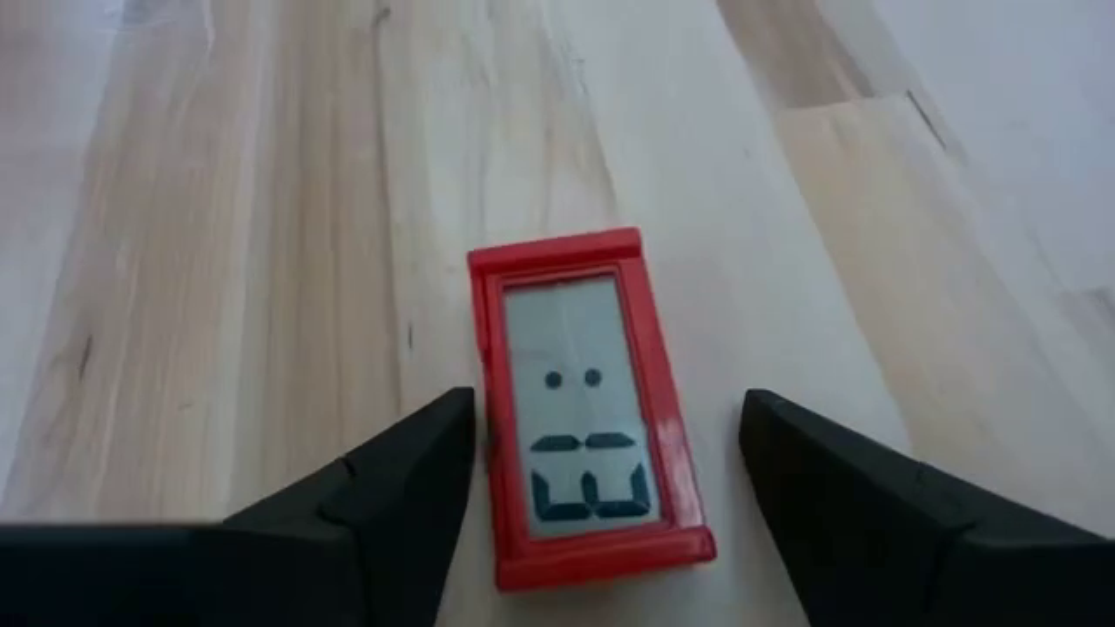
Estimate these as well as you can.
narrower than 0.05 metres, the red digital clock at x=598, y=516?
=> yes
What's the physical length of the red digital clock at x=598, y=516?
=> A ruler laid along the red digital clock at x=598, y=516 would read about 5.3 centimetres.
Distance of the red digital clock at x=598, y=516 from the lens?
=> The red digital clock at x=598, y=516 is at a depth of 8.1 centimetres.
